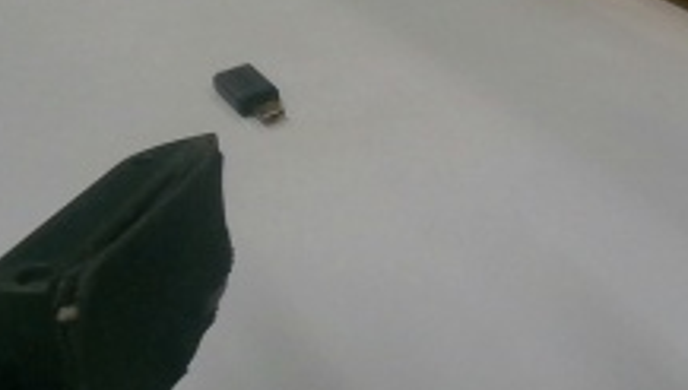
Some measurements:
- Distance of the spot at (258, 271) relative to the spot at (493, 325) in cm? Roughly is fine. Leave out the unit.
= 6
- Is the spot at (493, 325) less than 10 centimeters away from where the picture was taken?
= No.
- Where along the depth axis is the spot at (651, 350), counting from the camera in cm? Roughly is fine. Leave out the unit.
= 17
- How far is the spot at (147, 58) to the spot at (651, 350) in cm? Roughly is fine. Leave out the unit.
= 19
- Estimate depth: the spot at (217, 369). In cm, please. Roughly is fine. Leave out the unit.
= 17
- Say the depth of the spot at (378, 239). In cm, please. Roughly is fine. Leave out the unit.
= 19
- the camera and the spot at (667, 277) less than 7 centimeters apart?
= No.
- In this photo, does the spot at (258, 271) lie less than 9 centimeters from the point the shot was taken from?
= No.
